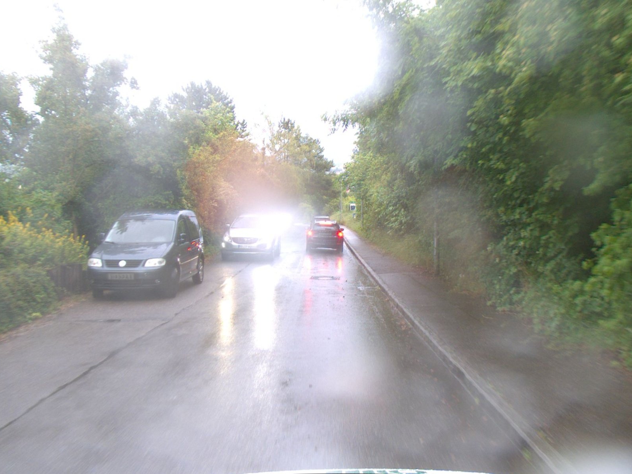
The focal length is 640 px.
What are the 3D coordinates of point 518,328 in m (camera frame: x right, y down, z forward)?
(2.70, 1.16, 8.41)

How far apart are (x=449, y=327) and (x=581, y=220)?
7.87ft

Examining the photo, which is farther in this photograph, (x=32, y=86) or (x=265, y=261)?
(x=265, y=261)

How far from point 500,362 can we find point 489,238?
5.23 meters

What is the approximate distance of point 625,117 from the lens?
250 inches

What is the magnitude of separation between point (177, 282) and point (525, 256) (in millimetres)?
7038

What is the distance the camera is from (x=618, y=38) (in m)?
4.94

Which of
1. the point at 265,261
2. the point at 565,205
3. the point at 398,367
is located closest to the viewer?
the point at 398,367

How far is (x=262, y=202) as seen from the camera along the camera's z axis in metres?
38.1

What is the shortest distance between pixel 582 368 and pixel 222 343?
4.29 m

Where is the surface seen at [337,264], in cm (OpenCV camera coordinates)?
(80, 96, 2380)

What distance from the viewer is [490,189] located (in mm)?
10419

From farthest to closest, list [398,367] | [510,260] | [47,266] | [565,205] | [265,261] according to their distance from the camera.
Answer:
[265,261]
[47,266]
[510,260]
[565,205]
[398,367]

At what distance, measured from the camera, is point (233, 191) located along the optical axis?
25762 mm

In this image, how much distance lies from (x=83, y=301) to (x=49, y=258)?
107 centimetres

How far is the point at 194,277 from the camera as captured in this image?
16088 millimetres

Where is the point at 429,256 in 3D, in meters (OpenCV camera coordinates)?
(3.48, 0.57, 19.32)

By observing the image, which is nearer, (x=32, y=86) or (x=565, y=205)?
(x=565, y=205)

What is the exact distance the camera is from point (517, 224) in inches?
426

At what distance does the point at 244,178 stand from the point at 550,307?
23.9m

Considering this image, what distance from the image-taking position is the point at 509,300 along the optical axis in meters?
10.3

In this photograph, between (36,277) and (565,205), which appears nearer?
(565,205)

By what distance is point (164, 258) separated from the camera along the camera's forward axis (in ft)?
43.3
